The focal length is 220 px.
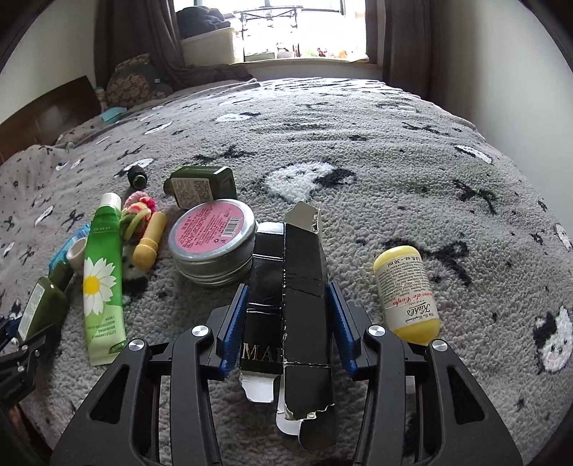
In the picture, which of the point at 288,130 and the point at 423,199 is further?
the point at 288,130

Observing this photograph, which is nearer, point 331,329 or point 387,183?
point 331,329

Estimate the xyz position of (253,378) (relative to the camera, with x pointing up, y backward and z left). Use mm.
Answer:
(-63, -82, 14)

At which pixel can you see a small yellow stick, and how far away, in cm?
(149, 240), 16.2 cm

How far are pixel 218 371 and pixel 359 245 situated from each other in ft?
0.42

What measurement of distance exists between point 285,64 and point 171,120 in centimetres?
111.4

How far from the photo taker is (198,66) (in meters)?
1.13

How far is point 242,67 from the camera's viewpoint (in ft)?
3.81

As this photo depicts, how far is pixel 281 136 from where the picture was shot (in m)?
0.31

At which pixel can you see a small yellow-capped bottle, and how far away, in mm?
(407,292), 98 mm

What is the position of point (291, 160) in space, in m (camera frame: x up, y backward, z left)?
(0.089, -0.254, -0.006)

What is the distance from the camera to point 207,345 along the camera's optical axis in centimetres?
7.2

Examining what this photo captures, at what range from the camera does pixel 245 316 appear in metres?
0.10

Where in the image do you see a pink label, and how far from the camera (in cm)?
[213,240], 13.7 cm

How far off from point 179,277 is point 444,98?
1811 millimetres

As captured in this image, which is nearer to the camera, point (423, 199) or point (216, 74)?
point (423, 199)

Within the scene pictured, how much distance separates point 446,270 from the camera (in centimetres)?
13.2

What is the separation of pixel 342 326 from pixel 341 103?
51.6 centimetres

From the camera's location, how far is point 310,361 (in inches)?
2.95

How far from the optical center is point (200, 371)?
0.189ft
